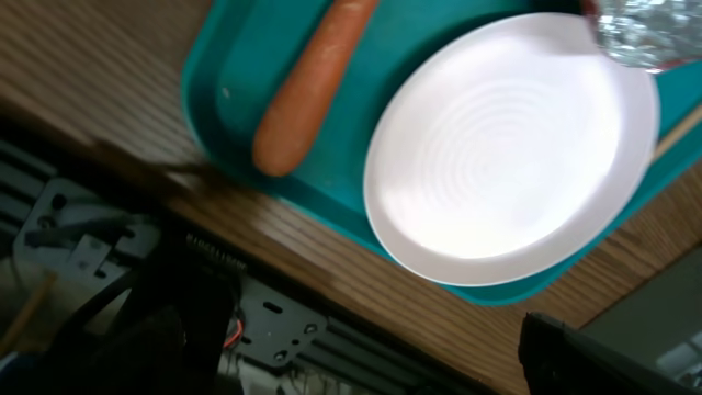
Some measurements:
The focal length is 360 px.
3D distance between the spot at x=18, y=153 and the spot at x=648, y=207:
429mm
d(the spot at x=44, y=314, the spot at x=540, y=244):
366mm
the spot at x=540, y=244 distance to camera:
274mm
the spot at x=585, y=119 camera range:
230mm
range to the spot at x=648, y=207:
281mm
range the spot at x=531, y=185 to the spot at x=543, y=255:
58mm
